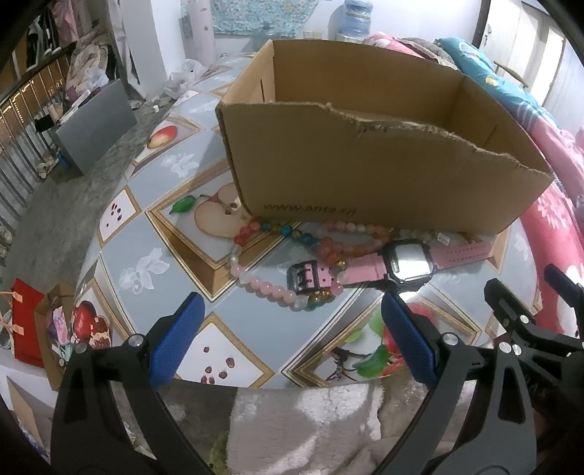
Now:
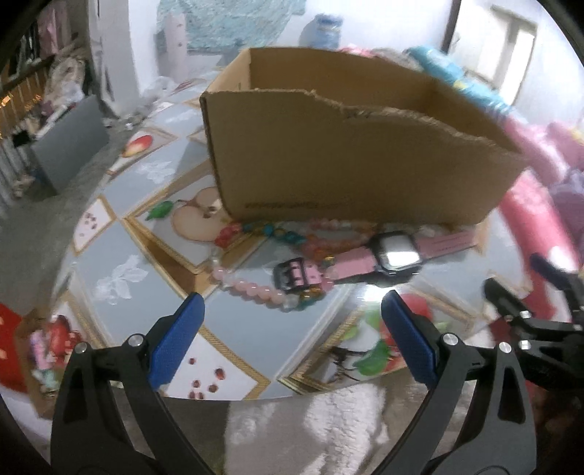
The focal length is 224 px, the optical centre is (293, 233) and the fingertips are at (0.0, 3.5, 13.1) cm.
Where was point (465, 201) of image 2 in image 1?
[485, 212]
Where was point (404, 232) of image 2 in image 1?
[418, 240]
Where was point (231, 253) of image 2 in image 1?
[249, 252]
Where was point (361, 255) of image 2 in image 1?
[373, 261]
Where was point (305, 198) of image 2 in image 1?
[322, 203]
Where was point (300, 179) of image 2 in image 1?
[317, 187]
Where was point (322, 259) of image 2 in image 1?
[334, 264]
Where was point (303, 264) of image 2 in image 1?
[316, 267]
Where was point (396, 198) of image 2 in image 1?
[413, 207]
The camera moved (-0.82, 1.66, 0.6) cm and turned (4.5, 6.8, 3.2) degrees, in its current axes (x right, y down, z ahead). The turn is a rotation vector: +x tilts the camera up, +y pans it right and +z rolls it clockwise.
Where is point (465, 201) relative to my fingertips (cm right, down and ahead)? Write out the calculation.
Same point in image 1: (485, 212)
Lens distortion: too large to triangulate
Estimated depth ~ 17.9 cm
Right of the camera ~ 17.8 cm
Down from the camera ~ -3.3 cm
Offset = (right, down, depth) - fingertips = (17.8, -3.3, 17.9) - (0.0, 3.5, 13.1) = (17.8, -6.8, 4.8) cm
Between the fingers? no
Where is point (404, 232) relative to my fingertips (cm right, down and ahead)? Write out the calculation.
Same point in image 1: (418, 240)
Lens distortion: significant, but it mostly cancels in the depth
Corrected for the turn = (418, 240) rotated by (-4.5, -6.8, -3.2) degrees = (386, 251)
Shift in y = 251 - 232 = 19 px
Pixels from centre = 251 - 233 = 18 px
Depth = (focal length * move down - pixels from centre * move ahead) / shift = (224 * 1.66 - 18 * 0.6) / 19 = (371.84 - 10.8) / 19 = 361.04 / 19 = 19.0 cm
Right of the camera ~ 10.3 cm
Down from the camera ~ -0.1 cm
Offset = (right, down, depth) - fingertips = (10.3, -0.1, 19.0) - (0.0, 3.5, 13.1) = (10.3, -3.6, 5.9) cm
Between the fingers? no
